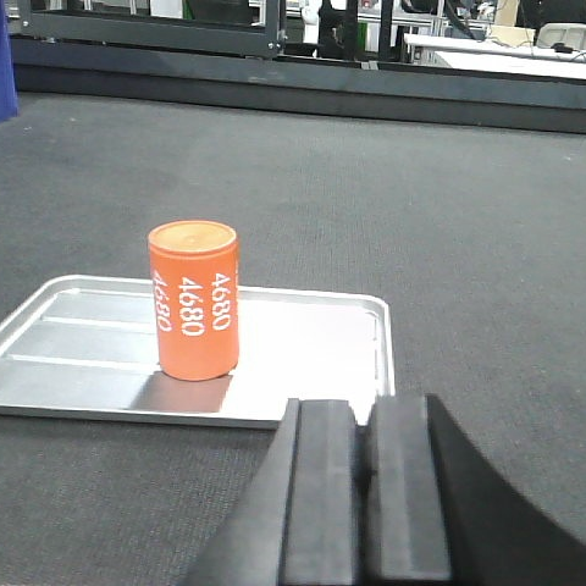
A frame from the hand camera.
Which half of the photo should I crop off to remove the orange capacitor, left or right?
left
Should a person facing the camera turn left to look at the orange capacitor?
no
